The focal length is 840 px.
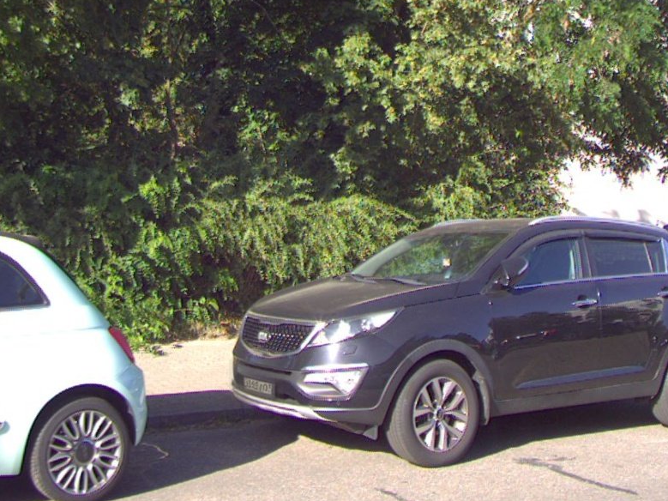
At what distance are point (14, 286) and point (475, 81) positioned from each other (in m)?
7.74

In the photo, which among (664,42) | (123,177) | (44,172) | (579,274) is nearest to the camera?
(579,274)

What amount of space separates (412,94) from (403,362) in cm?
710

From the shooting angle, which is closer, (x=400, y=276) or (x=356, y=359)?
(x=356, y=359)

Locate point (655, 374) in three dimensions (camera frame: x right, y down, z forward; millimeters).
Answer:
(2485, 926, 7047)

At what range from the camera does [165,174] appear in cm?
974

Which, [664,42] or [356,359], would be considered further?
[664,42]

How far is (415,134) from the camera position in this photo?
1196 cm

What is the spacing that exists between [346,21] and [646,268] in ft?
18.5

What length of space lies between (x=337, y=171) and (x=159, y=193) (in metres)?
2.64

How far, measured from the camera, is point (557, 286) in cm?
647

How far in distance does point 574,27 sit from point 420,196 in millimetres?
3113

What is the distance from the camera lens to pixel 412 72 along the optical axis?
10712 millimetres

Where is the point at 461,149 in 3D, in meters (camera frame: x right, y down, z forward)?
(1.74, -1.36, 12.02)

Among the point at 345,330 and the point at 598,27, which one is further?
the point at 598,27

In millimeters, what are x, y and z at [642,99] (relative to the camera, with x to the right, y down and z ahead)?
(4797, -2305, 13933)

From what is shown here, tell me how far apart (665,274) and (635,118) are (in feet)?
21.0

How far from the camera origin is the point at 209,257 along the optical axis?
1093cm

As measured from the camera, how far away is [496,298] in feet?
20.0

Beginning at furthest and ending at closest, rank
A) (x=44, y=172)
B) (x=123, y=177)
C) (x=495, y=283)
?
(x=123, y=177), (x=44, y=172), (x=495, y=283)

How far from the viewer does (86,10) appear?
29.7 feet

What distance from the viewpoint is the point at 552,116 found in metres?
12.8

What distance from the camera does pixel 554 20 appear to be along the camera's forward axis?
11589 mm
